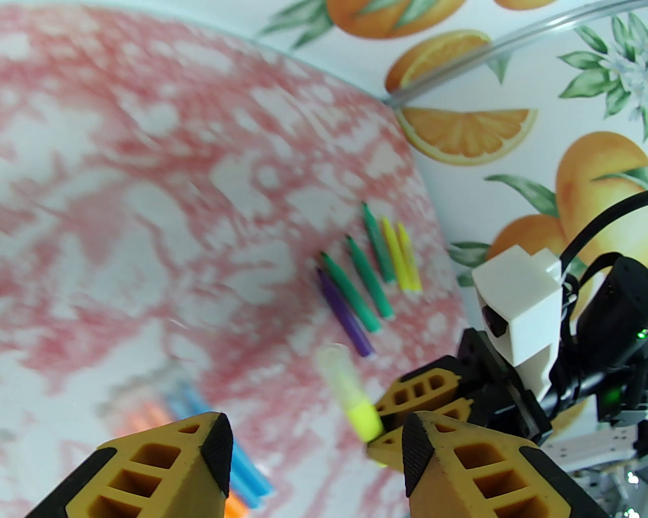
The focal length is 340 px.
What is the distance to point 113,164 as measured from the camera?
0.743 ft

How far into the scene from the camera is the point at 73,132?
20.2 cm

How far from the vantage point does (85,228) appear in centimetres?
20.0

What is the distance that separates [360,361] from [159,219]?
0.264 meters

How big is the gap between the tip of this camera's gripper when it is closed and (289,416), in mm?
216

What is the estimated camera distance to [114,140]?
0.230 metres

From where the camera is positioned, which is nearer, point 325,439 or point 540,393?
point 540,393

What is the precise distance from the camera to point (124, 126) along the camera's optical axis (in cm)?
24.0

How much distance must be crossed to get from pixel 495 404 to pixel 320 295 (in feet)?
0.753

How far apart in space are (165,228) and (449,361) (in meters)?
0.227

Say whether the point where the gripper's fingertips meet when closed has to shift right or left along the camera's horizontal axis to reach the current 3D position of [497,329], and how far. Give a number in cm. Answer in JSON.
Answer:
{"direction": "right", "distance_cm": 9.2}

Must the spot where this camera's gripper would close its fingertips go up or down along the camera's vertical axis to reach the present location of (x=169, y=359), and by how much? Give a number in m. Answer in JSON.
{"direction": "down", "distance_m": 0.025}

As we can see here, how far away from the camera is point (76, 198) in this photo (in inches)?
7.79

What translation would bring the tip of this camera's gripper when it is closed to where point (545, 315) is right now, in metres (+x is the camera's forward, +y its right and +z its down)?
(0.032, 0.107, -0.021)

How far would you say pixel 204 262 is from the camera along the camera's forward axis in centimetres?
27.1

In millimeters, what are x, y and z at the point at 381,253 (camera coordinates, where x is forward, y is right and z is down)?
(466, 91, -11)

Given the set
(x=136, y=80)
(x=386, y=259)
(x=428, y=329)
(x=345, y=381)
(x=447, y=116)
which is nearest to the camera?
(x=345, y=381)

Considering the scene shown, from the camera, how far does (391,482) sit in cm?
35.8

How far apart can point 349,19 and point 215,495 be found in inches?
23.70

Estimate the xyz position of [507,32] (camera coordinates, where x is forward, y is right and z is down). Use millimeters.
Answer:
(525, 425, -507)

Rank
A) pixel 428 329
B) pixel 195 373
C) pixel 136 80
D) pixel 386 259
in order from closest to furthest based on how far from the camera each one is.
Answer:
pixel 195 373, pixel 136 80, pixel 386 259, pixel 428 329

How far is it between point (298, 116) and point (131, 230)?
0.294 meters

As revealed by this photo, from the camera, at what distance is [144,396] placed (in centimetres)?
19.8

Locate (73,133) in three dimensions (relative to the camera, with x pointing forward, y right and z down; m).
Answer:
(0.201, -0.191, -0.101)

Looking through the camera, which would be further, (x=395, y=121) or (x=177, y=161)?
(x=395, y=121)

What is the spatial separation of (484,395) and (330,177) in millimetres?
344

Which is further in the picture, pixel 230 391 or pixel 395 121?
pixel 395 121
